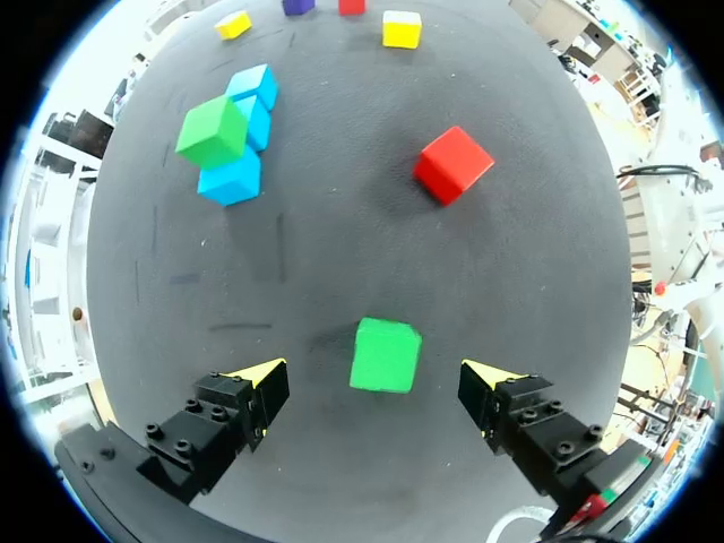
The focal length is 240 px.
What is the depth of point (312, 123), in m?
0.139
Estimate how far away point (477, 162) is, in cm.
10.8
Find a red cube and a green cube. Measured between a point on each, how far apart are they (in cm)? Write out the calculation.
Red cube: pixel (454, 161), depth ≈ 10.8 cm
Green cube: pixel (386, 344), depth ≈ 10.7 cm
Offset across the image ≈ 9.8 cm
Depth offset = 10.8 - 10.7 = 0.1 cm
Total distance = √(offset across the image² + depth offset²) = √(9.8² + 0.1²) = 9.8 cm
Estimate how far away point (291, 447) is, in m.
0.135
